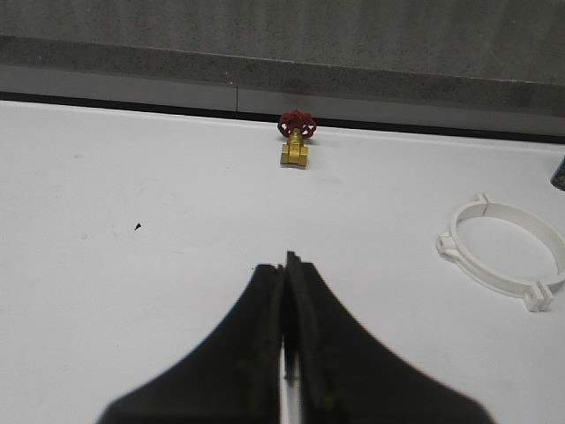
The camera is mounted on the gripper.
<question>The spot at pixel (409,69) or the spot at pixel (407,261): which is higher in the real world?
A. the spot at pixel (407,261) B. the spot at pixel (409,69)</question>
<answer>B.</answer>
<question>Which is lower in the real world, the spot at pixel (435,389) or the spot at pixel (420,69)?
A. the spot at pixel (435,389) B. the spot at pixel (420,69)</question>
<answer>B.</answer>
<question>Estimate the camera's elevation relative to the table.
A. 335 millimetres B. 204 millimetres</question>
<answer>A.</answer>
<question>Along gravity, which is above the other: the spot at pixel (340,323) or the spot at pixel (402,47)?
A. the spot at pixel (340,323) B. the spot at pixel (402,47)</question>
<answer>A.</answer>
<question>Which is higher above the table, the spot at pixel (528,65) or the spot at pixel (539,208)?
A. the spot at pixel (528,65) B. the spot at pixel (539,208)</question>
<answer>A.</answer>
